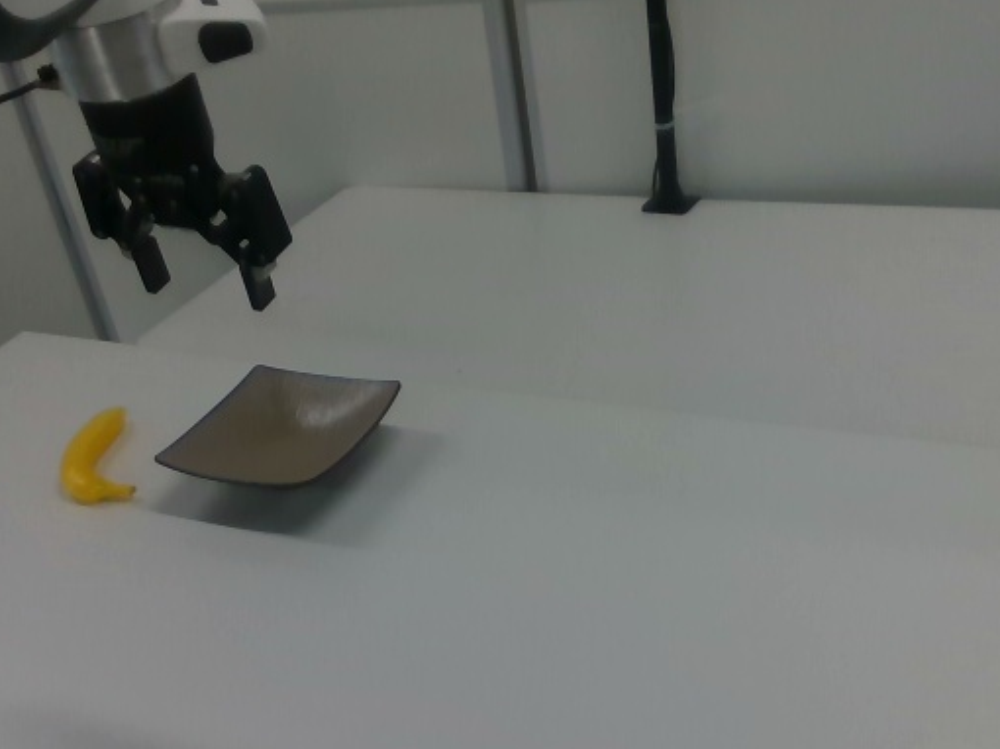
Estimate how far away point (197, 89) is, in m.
0.759
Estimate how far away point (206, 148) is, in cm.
77.4
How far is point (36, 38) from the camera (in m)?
0.629
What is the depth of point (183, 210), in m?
0.789
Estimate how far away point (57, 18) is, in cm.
63.3
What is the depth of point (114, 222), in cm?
85.1
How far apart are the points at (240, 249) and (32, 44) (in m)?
0.202
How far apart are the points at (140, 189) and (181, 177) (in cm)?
4.0
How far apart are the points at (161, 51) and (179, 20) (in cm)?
2.1
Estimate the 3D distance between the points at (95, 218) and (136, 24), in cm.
18.3
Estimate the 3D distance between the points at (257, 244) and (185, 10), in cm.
15.1
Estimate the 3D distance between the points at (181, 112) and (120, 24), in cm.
6.9
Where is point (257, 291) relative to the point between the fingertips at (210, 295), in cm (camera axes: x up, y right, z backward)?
-0.1, 4.1, 3.2
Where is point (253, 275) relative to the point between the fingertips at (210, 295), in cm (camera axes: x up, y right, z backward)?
0.8, 4.0, 4.1
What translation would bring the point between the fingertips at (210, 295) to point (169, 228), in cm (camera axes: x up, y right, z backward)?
4.0, -1.7, 4.3
